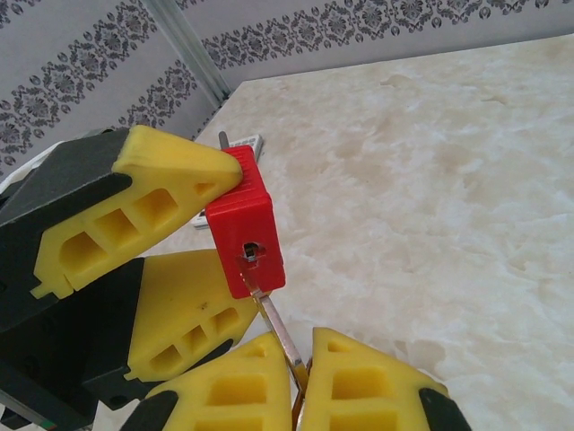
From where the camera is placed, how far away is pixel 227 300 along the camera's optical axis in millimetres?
128

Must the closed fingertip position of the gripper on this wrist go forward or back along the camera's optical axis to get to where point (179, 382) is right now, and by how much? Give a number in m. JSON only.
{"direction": "back", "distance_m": 0.027}

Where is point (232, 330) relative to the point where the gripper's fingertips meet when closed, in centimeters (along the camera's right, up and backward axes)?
(-2.1, -0.7, -4.2)

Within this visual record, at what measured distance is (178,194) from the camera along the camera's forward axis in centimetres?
10.4

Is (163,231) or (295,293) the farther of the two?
(295,293)

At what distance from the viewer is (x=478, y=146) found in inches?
14.82

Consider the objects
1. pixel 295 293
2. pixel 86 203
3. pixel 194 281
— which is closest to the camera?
pixel 86 203

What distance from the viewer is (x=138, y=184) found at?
96mm

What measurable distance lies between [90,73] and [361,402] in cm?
71.5

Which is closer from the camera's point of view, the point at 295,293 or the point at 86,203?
the point at 86,203

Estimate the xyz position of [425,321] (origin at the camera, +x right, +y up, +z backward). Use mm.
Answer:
(115, -84, -292)

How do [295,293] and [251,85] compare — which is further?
[251,85]

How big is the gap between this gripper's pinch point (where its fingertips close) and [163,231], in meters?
0.05

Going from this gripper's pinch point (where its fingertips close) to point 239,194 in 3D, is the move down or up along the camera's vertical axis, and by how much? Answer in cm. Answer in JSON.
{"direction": "up", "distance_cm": 4.3}

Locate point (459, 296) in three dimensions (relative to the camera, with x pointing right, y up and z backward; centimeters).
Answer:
(14.3, -6.4, -29.1)

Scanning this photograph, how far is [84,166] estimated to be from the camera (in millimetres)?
100

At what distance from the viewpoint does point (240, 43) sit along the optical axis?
68.6 centimetres

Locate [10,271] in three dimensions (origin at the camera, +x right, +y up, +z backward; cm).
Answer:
(-7.0, -1.3, -8.8)

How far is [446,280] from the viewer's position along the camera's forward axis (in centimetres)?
30.5

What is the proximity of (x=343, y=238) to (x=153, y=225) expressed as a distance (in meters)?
0.30

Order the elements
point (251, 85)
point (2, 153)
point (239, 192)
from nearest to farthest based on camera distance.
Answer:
point (239, 192) → point (2, 153) → point (251, 85)

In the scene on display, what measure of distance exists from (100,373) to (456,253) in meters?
0.29

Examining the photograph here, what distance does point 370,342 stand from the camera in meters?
0.30

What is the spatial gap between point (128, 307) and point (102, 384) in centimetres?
2.8

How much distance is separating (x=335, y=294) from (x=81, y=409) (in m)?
0.26

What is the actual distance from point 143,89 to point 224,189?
67.9 centimetres

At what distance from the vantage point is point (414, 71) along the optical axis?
20.04 inches
